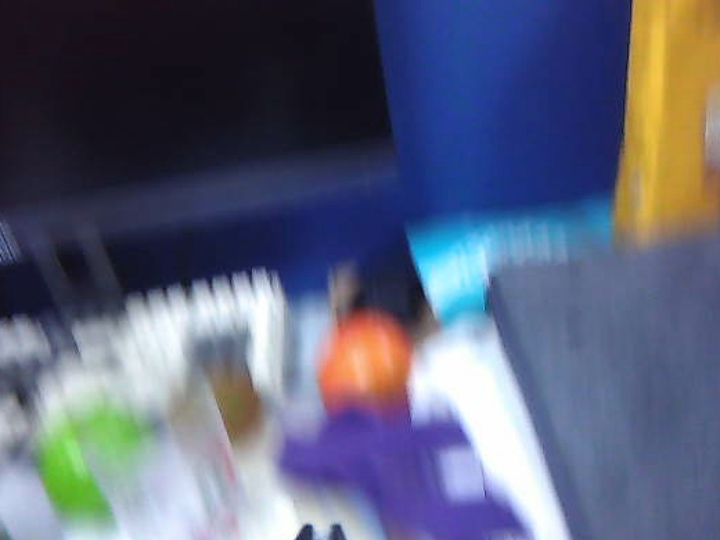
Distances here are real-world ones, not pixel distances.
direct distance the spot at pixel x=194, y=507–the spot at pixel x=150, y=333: 25.2 centimetres
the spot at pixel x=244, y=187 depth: 49.1 centimetres
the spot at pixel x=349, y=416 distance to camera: 43.3 centimetres
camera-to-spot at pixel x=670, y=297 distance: 41.6 centimetres
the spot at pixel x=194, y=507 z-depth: 37.0 centimetres
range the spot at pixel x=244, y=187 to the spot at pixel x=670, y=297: 31.7 centimetres
